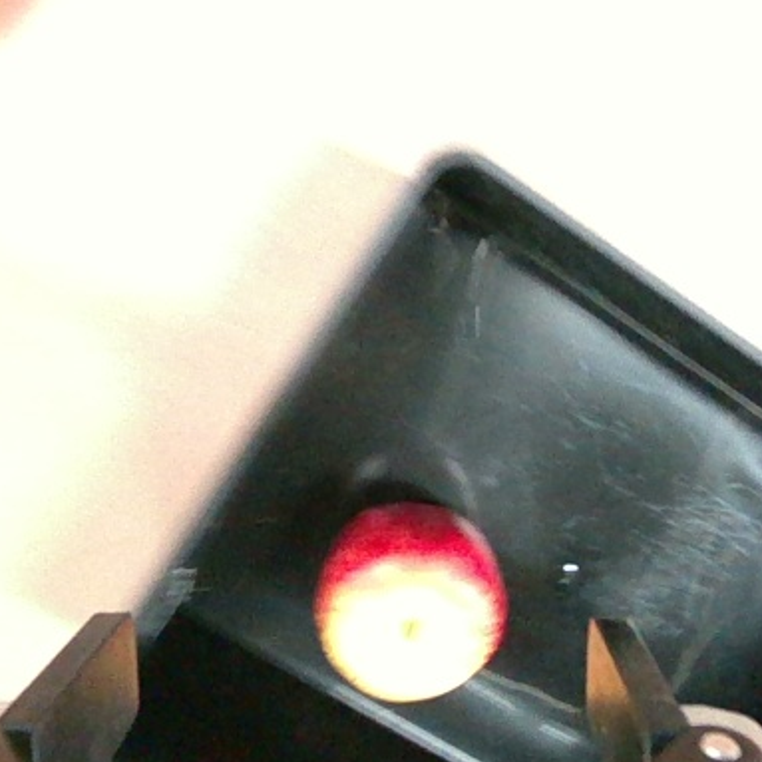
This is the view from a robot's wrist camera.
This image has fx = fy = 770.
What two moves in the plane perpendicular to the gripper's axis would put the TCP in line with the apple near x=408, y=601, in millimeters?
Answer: right 10, down 36
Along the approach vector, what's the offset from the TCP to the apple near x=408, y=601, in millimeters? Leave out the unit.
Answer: 119
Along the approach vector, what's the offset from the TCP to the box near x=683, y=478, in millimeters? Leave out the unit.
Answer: 183
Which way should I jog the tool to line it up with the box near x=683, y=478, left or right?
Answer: right
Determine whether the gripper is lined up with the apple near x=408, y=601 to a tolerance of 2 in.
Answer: yes
